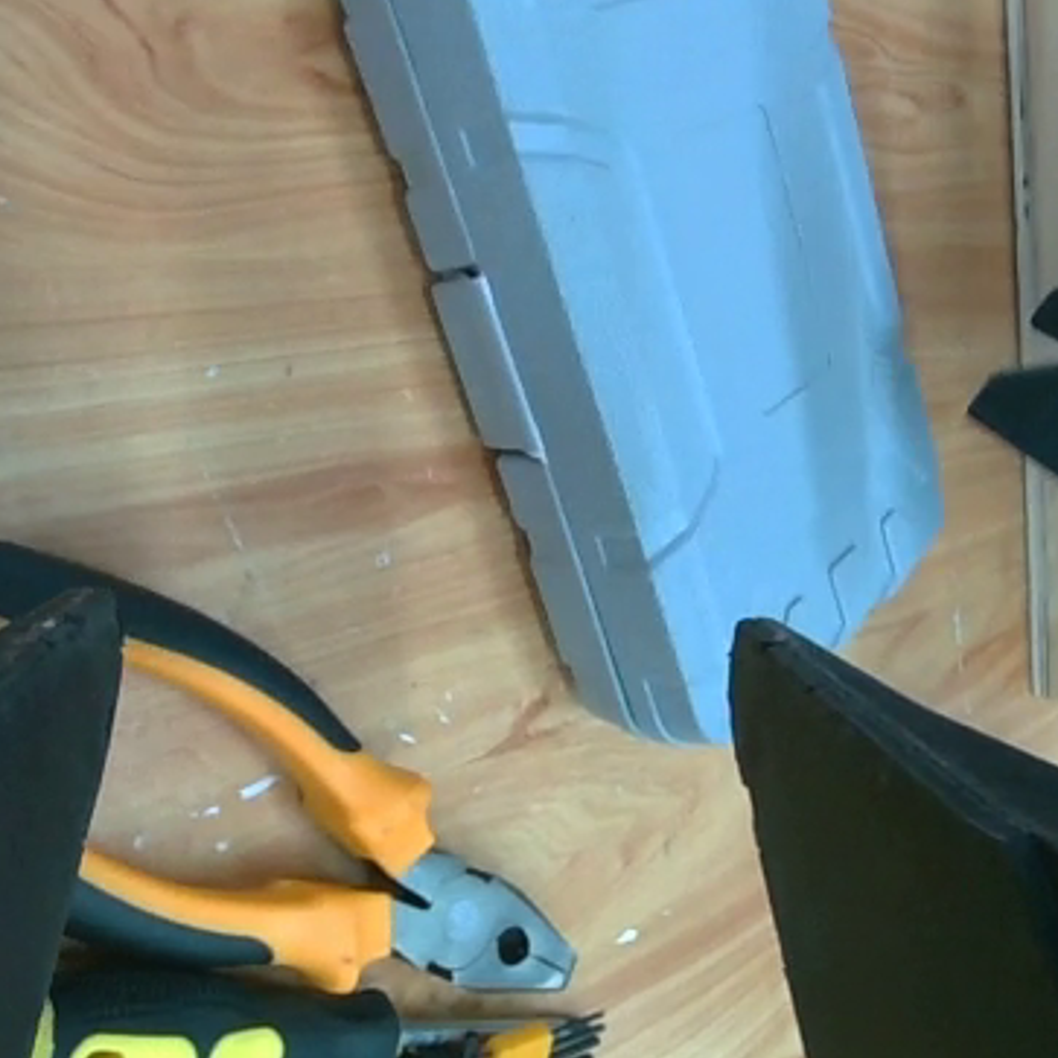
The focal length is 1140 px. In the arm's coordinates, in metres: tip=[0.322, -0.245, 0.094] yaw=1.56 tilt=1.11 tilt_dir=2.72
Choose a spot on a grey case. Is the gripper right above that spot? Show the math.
Grey case: at (587, 1)
Where the gripper would land: (188, 615)
Error right in the picture ≈ 0.059 m
Error up in the picture ≈ 0.120 m
Picture right, in the arm's axes = (cos(yaw), sin(yaw)) = (cos(1.56), sin(1.56)) = (0.011, 1.000)
Picture up, in the arm's axes = (-sin(yaw), cos(yaw)) = (-1.000, 0.011)
Move = error right * picture right + error up * picture up = 0.059 * (0.011, 1.000) + 0.120 * (-1.000, 0.011) = (-0.119, 0.060) m
Target = tip + move = (0.322, -0.245) + (-0.119, 0.060) = (0.203, -0.185) m
Length of the move = sqrt((-0.119)^2 + 0.060^2) = 0.133 m
Lined up (within 0.02 m)? 0.133 >= 0.02, so no
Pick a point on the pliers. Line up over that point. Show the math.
Pliers: at (444, 916)
Where the gripper would land: (188, 615)
Error right in the picture ≈ 0.063 m
Error up in the picture ≈ -0.061 m
Picture right, in the arm's axes = (cos(yaw), sin(yaw)) = (cos(1.56), sin(1.56)) = (0.011, 1.000)
Picture up, in the arm's axes = (-sin(yaw), cos(yaw)) = (-1.000, 0.011)
Move = error right * picture right + error up * picture up = 0.063 * (0.011, 1.000) + (-0.061) * (-1.000, 0.011) = (0.062, 0.062) m
Target = tip + move = (0.322, -0.245) + (0.062, 0.062) = (0.384, -0.183) m
Length of the move = sqrt(0.062^2 + 0.062^2) = 0.088 m
Lined up before moving (within 0.02 m)? 0.088 >= 0.02, so no
